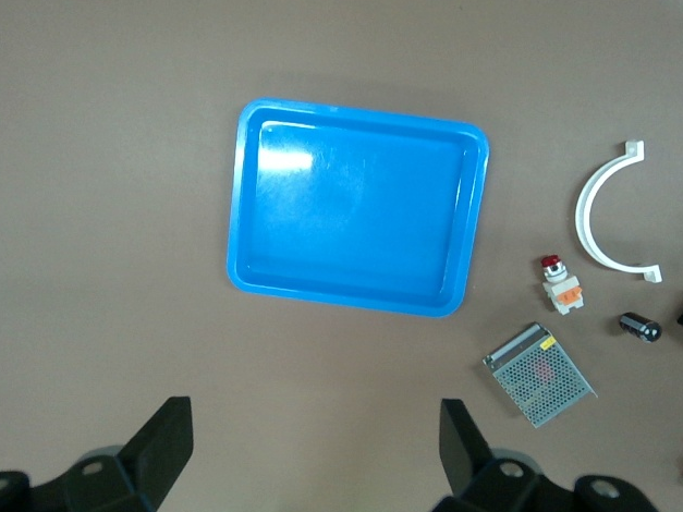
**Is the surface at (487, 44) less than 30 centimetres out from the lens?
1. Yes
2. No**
2. No

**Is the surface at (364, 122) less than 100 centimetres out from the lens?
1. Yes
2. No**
1. Yes

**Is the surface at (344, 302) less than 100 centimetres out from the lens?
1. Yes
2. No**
1. Yes

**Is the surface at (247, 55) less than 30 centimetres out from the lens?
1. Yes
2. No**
2. No

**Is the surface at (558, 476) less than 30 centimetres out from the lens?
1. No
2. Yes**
1. No

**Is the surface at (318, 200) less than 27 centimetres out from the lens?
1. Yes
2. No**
2. No

